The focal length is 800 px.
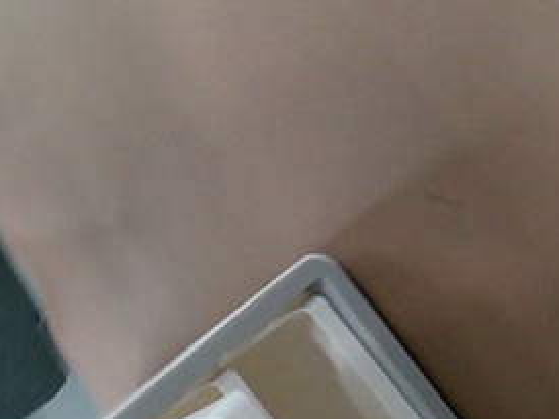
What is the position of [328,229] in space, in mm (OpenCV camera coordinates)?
(24, 11, 409)

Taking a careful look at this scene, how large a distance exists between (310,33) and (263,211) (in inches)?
4.49

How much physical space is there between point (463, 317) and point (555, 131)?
0.356 feet

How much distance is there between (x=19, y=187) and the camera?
0.646m

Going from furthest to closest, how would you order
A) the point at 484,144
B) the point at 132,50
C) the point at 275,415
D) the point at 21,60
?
1. the point at 21,60
2. the point at 132,50
3. the point at 275,415
4. the point at 484,144

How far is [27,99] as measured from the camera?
1.840 ft

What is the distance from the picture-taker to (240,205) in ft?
1.475

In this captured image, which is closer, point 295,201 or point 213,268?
point 295,201

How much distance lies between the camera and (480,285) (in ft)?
1.173

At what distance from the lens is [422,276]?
1.243 feet

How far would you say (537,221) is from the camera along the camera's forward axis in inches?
12.69

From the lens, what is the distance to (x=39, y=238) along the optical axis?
0.666 m

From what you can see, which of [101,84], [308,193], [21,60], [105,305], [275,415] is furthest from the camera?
[105,305]

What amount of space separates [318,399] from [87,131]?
0.798 feet

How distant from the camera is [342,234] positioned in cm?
40.3

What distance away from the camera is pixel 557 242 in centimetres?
32.0

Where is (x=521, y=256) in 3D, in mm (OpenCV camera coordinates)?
(98, 20, 336)

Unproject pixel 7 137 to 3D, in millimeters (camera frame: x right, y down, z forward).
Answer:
(-214, -56, 615)

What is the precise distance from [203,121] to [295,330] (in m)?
0.124

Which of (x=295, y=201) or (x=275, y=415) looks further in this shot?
(x=295, y=201)

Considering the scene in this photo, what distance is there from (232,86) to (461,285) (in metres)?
0.148

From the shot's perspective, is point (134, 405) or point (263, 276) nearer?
point (134, 405)

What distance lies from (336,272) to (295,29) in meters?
0.122
